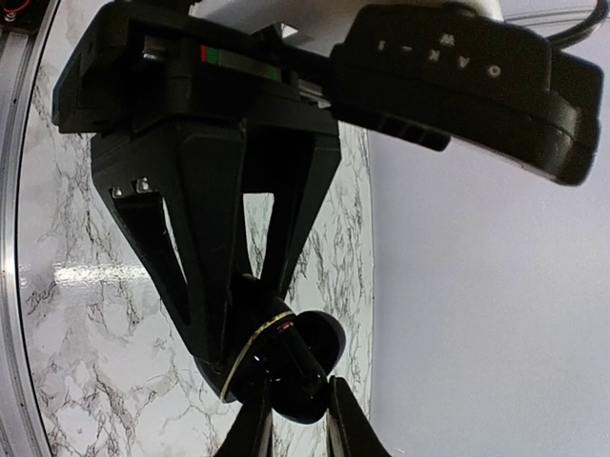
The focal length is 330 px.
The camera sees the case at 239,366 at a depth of 3.9 inches.
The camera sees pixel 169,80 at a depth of 2.6 inches.
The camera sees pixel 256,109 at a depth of 3.3 inches.
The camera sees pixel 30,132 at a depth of 8.7 inches.
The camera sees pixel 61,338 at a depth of 9.3 inches.
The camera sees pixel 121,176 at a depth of 3.5 inches.
